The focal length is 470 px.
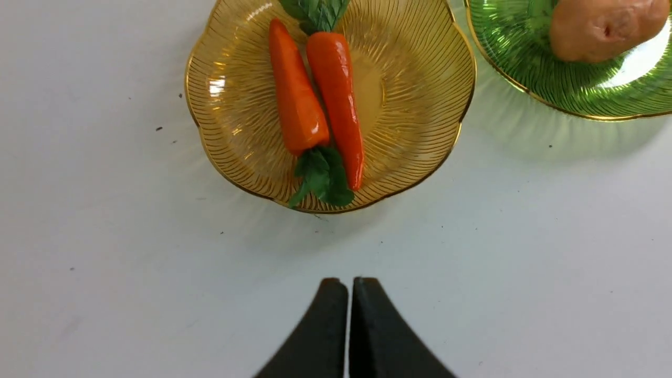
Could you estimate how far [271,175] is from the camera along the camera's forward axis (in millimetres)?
416

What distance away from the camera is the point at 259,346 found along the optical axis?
396 millimetres

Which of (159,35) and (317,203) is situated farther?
(159,35)

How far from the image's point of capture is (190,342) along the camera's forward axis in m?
0.399

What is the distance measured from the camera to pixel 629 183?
0.418 meters

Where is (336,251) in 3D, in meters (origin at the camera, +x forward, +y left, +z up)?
(0.413, 0.001, -0.049)

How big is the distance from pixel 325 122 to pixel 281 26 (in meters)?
0.103

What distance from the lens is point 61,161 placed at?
0.444 metres

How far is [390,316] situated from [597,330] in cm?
36.3

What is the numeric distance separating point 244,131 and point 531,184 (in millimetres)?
260

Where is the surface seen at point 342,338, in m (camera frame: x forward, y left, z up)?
(0.089, -0.001, -0.027)

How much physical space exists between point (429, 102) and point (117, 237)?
0.304 m

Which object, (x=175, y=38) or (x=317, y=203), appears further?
(x=175, y=38)

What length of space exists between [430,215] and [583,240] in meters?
0.130

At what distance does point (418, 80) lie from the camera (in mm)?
434

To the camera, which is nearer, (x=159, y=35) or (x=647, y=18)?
(x=647, y=18)

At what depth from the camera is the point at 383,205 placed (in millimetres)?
421

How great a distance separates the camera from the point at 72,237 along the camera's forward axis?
1.401ft

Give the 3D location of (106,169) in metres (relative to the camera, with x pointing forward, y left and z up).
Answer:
(0.441, 0.215, 0.024)

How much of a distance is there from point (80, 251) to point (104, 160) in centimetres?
8.5

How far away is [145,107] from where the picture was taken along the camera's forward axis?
0.453 m
